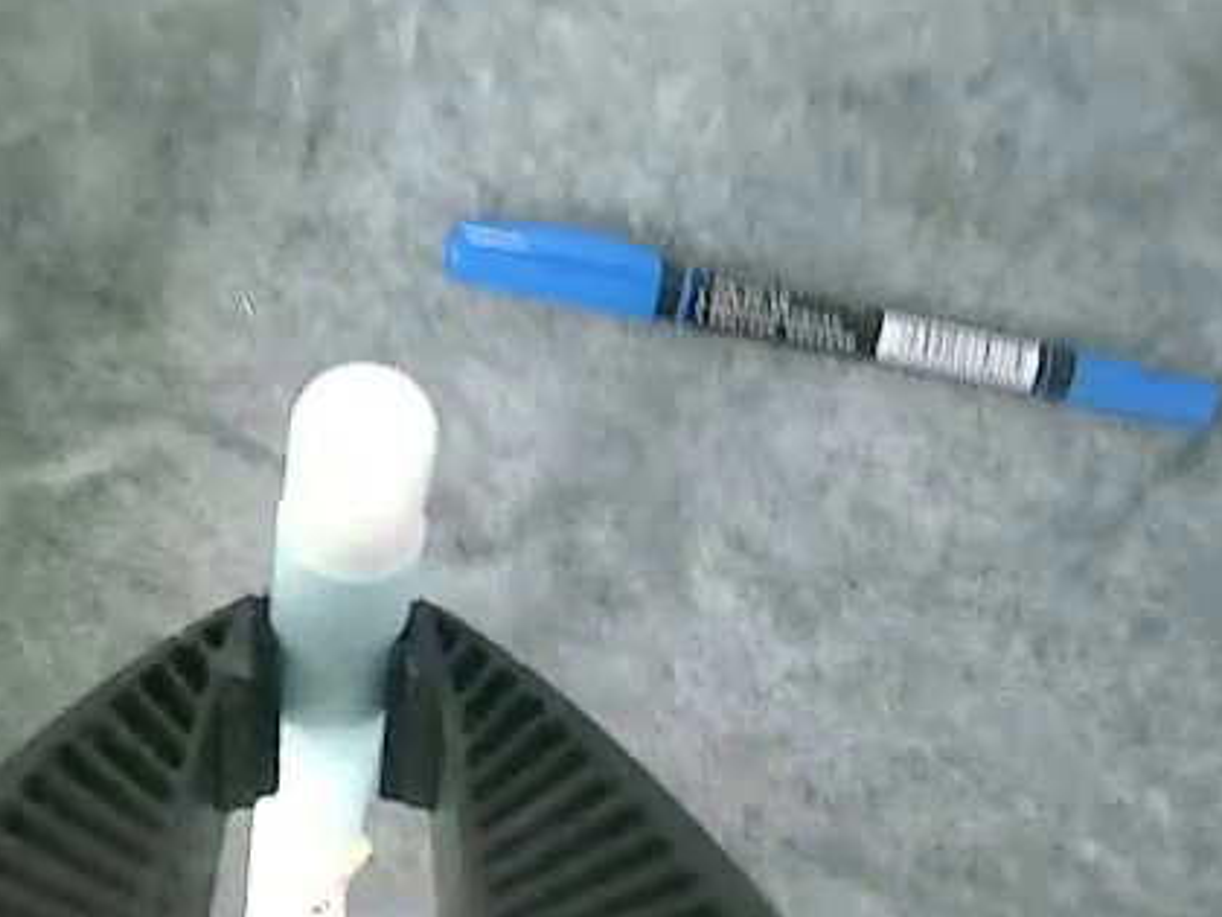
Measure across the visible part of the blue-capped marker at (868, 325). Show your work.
Physical size ~ 14.0 cm
Endpoints: (446, 241), (1217, 396)
Size in pixels = sqrt((1217 - 446)**2 + (396 - 241)**2) = 786 px
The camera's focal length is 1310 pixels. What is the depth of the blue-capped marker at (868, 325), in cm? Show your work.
Distance from the camera = focal length * physical size / size in pixels = 1310 * 14.0 / 786 = 23.3 cm
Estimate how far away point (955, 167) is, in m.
0.239
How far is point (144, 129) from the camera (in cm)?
25.6
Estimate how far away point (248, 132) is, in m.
0.254
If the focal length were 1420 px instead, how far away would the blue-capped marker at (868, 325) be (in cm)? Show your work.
Distance from the camera = focal length * physical size / size in pixels = 1420 * 14.0 / 786 = 25.3 cm
